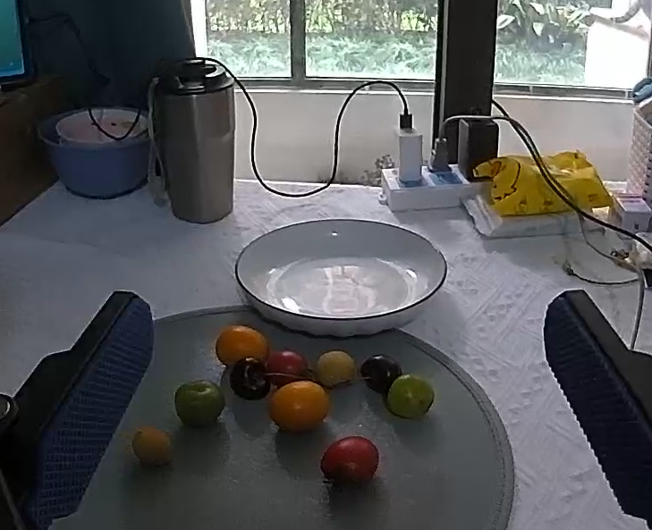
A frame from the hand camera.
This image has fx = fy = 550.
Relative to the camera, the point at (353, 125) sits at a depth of 2080 mm.
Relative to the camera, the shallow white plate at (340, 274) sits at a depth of 501 mm.
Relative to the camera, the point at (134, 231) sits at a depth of 578 mm.
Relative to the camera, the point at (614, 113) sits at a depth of 1973 mm.
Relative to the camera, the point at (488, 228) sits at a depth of 549 mm.
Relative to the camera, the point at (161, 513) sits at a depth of 285 mm.
